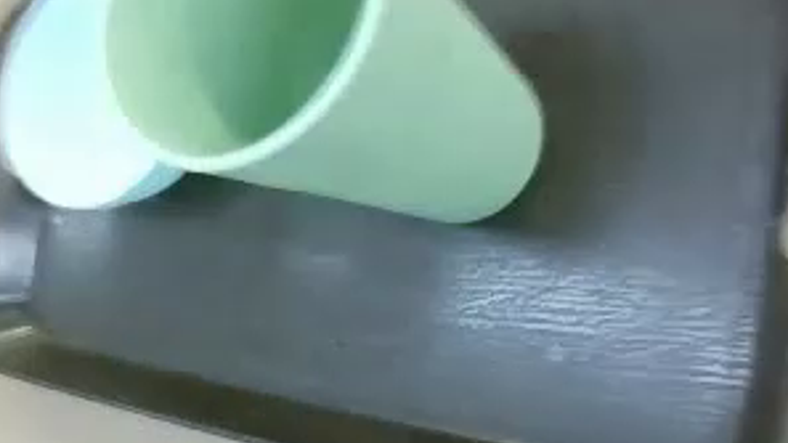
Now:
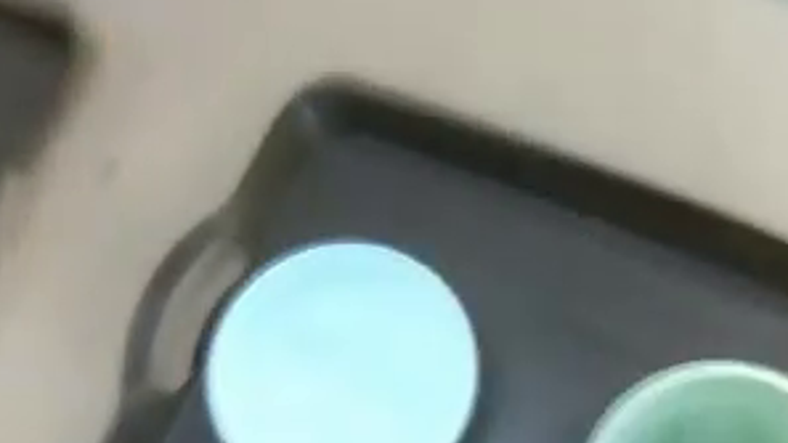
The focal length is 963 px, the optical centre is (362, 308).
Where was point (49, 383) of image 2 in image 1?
out of view
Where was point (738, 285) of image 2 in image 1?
out of view
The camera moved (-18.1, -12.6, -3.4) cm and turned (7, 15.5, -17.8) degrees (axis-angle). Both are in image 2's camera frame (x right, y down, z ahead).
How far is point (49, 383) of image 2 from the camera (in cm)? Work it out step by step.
In image 1: out of view, so can't triangulate
Estimated depth ~ 48.4 cm
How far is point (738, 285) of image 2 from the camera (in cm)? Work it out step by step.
In image 1: out of view, so can't triangulate
Estimated depth ~ 43.8 cm
